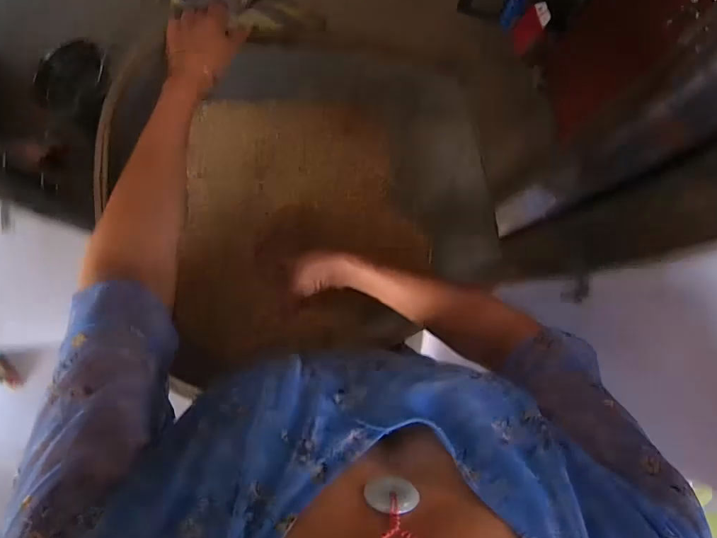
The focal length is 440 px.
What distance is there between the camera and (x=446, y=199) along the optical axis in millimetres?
605

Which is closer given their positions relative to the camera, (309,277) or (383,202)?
(309,277)

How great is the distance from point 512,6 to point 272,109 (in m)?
1.492

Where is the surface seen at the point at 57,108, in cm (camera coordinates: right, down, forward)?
(-108.5, -54.9, 122.4)

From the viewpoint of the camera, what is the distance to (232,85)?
24.54 inches

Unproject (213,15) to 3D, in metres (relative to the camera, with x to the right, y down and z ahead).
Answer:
(-0.161, -0.285, 0.414)

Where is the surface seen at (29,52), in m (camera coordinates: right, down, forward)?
(-1.274, -0.800, 1.179)

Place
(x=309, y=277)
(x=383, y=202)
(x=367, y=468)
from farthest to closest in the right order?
(x=383, y=202)
(x=309, y=277)
(x=367, y=468)

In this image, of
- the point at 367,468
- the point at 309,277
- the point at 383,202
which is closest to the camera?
the point at 367,468

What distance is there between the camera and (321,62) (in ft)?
2.121

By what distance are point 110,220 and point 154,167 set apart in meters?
0.063

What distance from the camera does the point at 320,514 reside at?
18.6 centimetres

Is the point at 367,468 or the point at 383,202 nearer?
the point at 367,468

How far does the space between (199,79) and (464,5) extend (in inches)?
65.47

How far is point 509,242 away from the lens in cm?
59.6

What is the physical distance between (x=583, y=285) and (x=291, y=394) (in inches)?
17.04

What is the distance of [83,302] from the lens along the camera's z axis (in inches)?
10.12

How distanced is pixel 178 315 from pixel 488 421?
17.04 inches

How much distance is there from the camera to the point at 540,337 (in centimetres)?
35.7

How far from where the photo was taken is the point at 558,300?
1.833 ft

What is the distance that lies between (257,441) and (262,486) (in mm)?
32

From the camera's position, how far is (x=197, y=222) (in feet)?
1.968
